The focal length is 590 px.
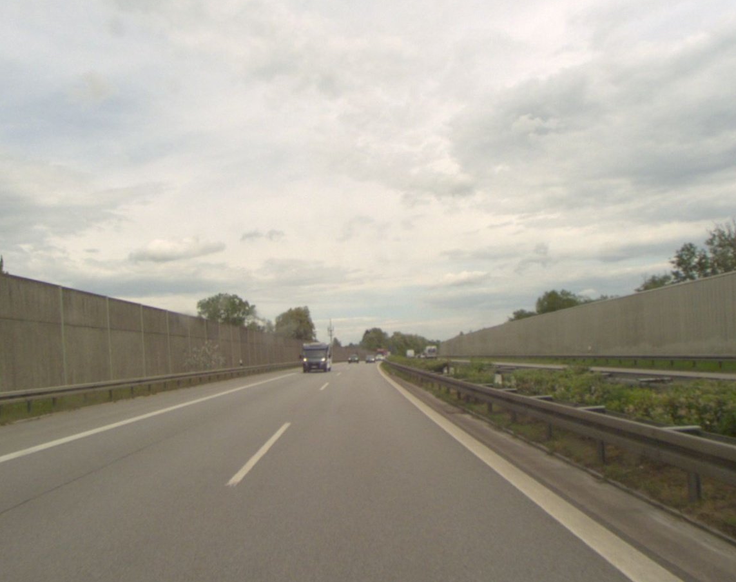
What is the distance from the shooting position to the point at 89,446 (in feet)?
34.6

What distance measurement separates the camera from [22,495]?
6.78 m

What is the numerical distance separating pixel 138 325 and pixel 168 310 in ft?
16.0

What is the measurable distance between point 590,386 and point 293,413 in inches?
339

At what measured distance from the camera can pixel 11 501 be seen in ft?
21.5

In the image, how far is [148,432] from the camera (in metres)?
12.3

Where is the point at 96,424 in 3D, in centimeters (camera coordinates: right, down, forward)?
(-680, 334, 1406)

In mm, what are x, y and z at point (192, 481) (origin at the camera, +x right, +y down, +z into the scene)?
(-2363, 2542, 7485)

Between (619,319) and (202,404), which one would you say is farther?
(619,319)

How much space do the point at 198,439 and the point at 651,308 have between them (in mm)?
31617

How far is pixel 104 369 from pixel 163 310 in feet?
27.7

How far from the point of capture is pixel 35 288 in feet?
63.0

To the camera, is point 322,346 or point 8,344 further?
point 322,346

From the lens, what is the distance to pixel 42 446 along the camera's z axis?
10757 mm

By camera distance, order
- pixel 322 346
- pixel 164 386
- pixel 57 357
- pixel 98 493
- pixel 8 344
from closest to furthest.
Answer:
pixel 98 493, pixel 8 344, pixel 57 357, pixel 164 386, pixel 322 346

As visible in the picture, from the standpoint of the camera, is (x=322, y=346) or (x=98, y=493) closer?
(x=98, y=493)

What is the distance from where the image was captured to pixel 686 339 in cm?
3189

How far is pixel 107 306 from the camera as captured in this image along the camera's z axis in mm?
24731

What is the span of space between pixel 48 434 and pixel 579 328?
4239cm

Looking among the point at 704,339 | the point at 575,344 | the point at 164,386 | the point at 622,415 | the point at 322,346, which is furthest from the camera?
the point at 322,346

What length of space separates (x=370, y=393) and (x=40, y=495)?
55.0 ft

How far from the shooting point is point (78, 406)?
1791cm

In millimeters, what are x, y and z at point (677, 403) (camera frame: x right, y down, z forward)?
(3670, 1374, 7068)
